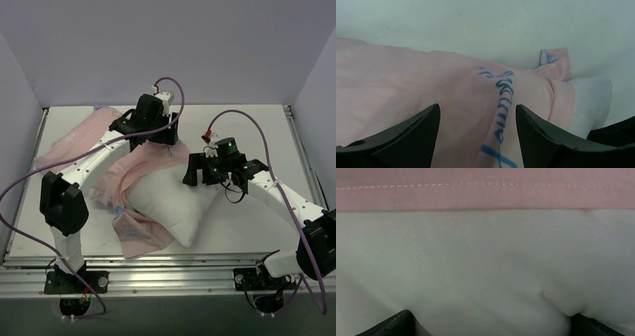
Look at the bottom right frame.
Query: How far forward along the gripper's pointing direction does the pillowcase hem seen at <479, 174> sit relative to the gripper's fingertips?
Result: 29 millimetres along the approach axis.
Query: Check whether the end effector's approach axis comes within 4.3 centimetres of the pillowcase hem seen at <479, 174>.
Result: Nope
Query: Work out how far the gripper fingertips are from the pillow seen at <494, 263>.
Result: Roughly 38 millimetres.
